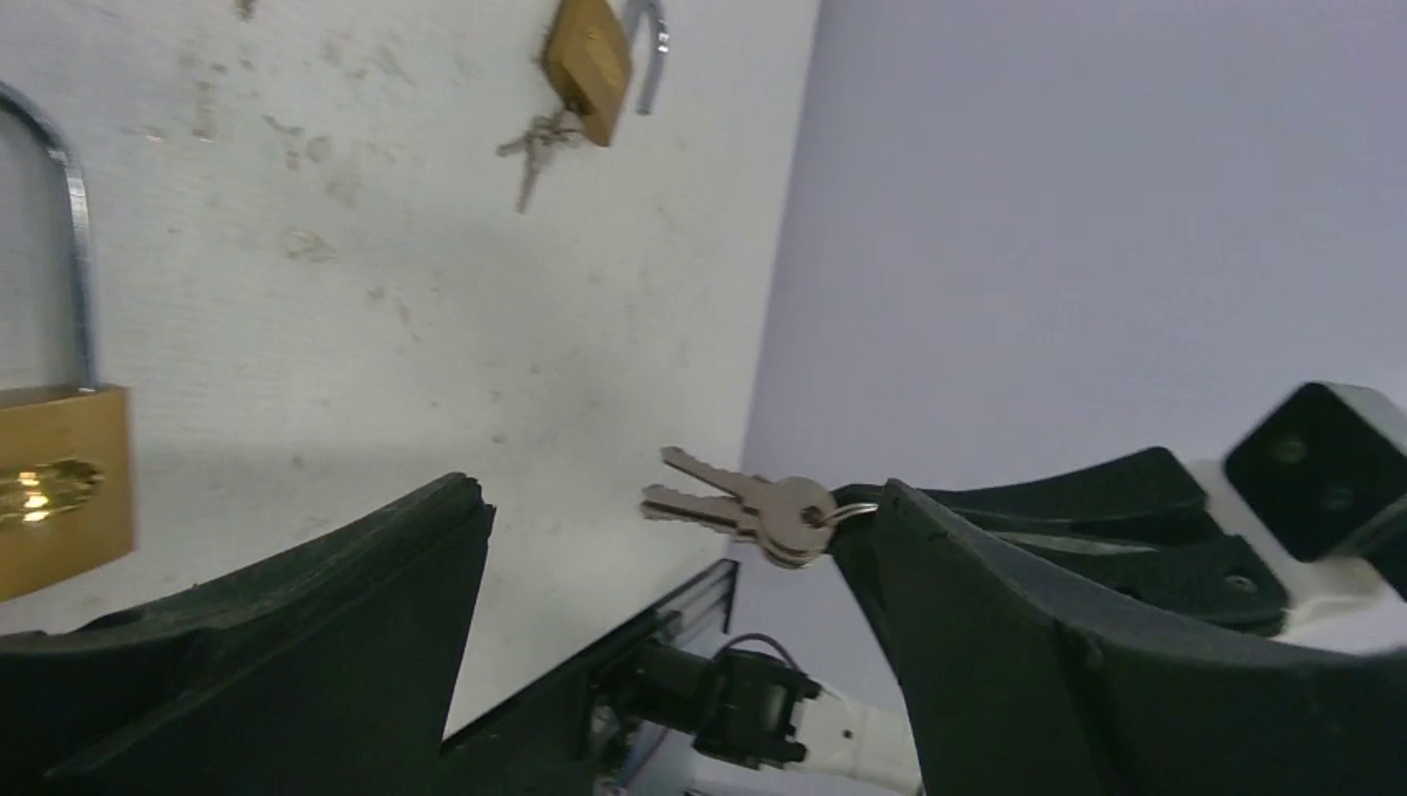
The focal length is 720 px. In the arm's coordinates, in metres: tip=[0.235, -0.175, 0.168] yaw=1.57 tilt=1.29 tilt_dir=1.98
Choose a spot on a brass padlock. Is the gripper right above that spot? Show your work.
Brass padlock: pixel (65, 440)
Going straight down, the gripper lands at: (132, 382)
Gap right in the image ≈ -0.026 m
Gap up in the image ≈ -0.001 m
Image right, in the arm's axes = (cos(yaw), sin(yaw)) = (cos(1.57), sin(1.57)) = (0.001, 1.000)
Image up, in the arm's axes = (-sin(yaw), cos(yaw)) = (-1.000, 0.001)
Move = gap right * image right + gap up * image up = -0.026 * (0.001, 1.000) + (-0.001) * (-1.000, 0.001) = (0.001, -0.026) m
Goal = tip + move = (0.235, -0.175) + (0.001, -0.026) = (0.236, -0.201) m
Length of the move = sqrt(0.001^2 + (-0.026)^2) = 0.026 m
Lined up (within 0.02 m)? 0.026 >= 0.02, so no
